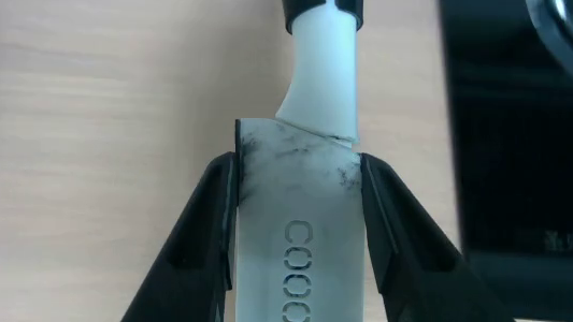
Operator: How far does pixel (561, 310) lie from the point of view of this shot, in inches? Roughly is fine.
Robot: The depth is 10 inches.
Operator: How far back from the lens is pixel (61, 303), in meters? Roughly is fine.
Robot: It's about 0.22 meters away.
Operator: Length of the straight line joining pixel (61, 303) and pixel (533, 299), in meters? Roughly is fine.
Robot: Approximately 0.32 meters.
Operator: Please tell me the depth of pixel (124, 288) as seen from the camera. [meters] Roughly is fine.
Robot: Approximately 0.22 meters.
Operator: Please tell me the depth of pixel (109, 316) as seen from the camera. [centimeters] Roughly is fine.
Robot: Roughly 22 centimeters.
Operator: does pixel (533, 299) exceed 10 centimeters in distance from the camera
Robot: yes
